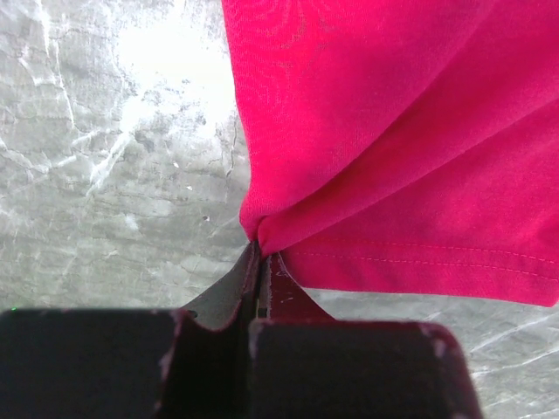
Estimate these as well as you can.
further back: point (142, 213) or point (131, 76): point (142, 213)
point (390, 107) z-depth (centimetres): 11.1
point (226, 284) vs point (88, 92) nearer: point (226, 284)
point (417, 94) depth value (centimetres): 10.9
point (314, 92) observed depth (centimetres): 11.2
